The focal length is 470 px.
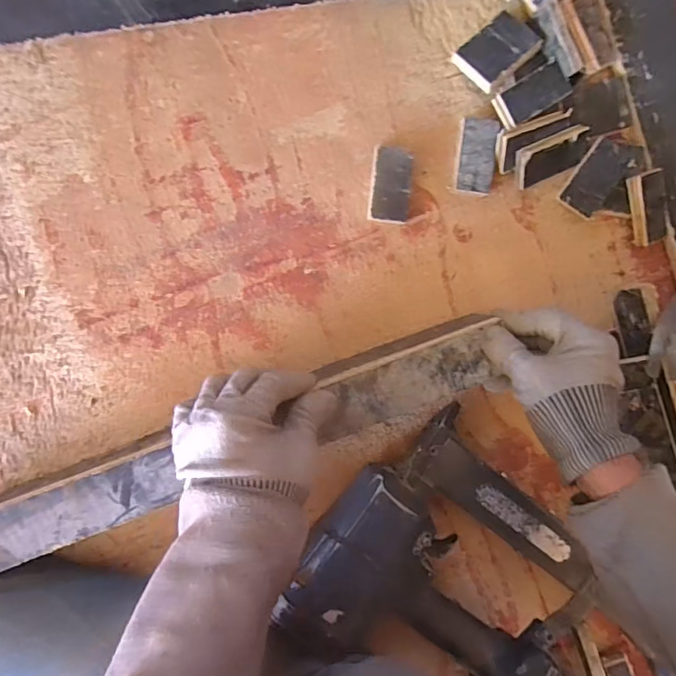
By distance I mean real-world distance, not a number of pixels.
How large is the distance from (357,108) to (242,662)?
43.8cm

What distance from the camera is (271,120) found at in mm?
427

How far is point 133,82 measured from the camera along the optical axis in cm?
41.1

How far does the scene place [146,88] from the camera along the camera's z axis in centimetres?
41.3

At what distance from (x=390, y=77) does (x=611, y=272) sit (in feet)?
0.962

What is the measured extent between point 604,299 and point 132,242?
461mm

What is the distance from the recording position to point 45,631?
392 mm

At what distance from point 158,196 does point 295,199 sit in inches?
4.78

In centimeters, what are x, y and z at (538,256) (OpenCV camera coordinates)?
(19.9, -8.1, 47.1)

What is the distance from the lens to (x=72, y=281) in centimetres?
41.9

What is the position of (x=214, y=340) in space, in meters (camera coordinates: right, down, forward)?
(-0.114, 0.002, 0.437)

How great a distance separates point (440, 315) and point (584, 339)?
0.137 meters

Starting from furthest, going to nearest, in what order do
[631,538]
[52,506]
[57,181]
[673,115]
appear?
[673,115], [57,181], [52,506], [631,538]

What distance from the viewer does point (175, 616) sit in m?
0.287

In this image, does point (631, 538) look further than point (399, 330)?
No

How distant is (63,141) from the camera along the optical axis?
1.342 feet

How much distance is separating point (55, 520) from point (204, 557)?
15.1 centimetres

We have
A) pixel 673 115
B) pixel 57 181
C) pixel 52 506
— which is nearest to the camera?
pixel 52 506

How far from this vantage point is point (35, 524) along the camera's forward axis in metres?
0.367

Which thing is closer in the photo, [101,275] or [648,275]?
[101,275]

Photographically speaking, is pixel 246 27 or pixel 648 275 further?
pixel 648 275

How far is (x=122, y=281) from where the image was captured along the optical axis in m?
0.423

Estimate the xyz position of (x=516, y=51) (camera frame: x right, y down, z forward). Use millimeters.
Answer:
(161, -257, 425)
